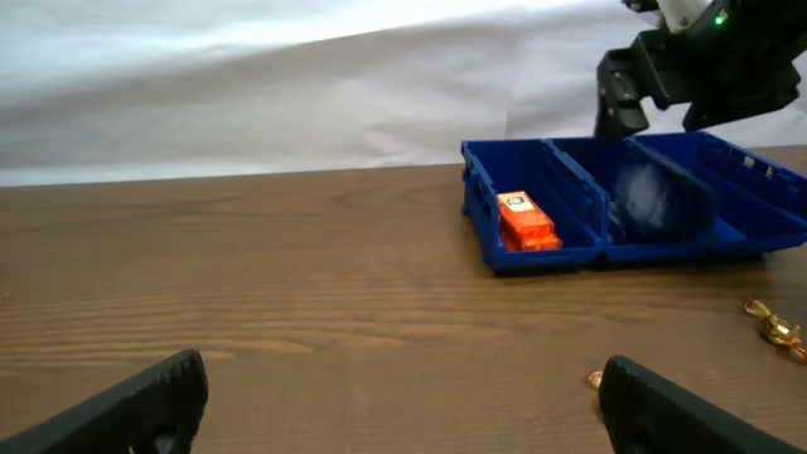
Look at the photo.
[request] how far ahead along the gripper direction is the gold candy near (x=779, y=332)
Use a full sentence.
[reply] The forward distance from the fingertips along the tool axis to the gold candy near (x=779, y=332) is 18.8 cm.
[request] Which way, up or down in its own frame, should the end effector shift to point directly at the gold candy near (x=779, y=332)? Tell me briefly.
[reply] It's down in the gripper's frame.
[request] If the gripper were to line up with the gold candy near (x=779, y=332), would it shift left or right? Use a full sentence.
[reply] With the gripper as reference, the gold candy near (x=779, y=332) sits to the right.
